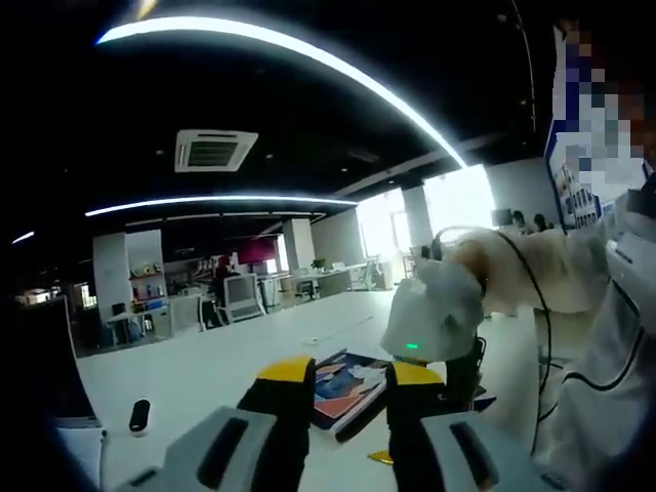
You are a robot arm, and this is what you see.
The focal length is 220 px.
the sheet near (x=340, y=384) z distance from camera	0.333 m
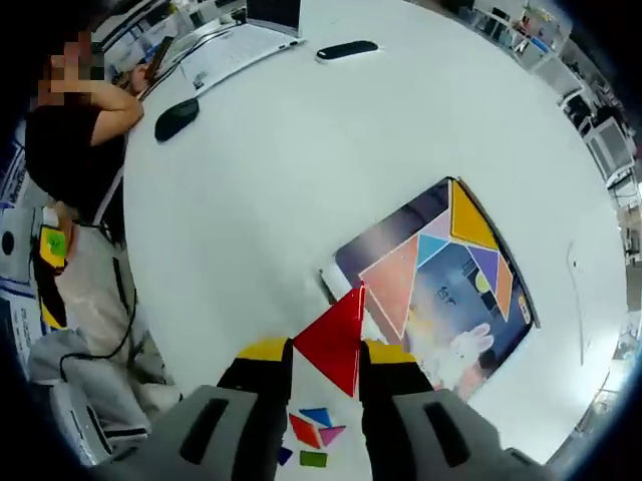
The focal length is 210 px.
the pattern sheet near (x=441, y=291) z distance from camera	0.158 m
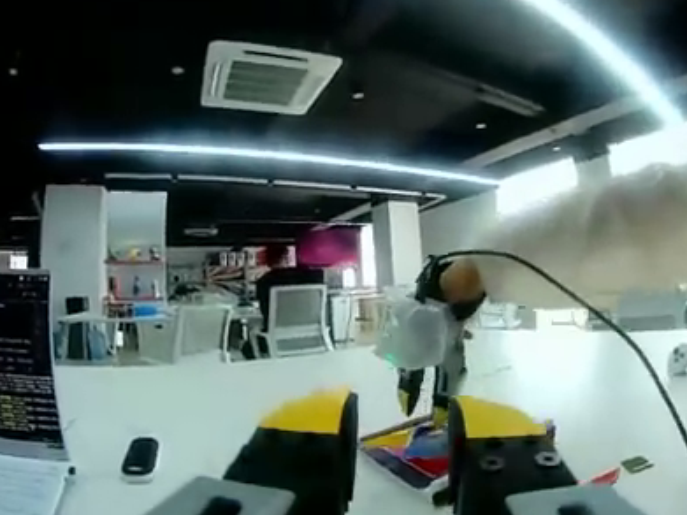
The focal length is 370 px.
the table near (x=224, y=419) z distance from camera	0.590 m
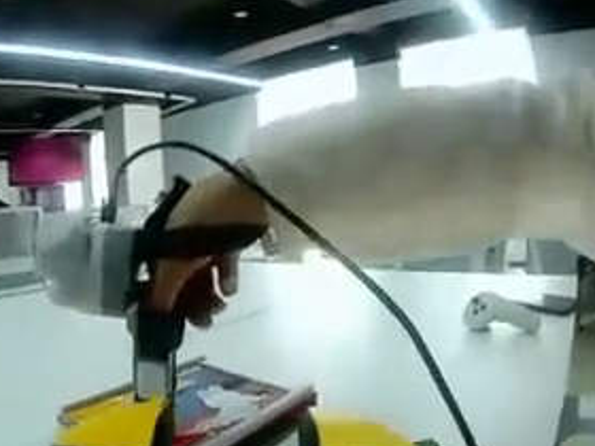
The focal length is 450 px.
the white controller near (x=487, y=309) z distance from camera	0.643 m
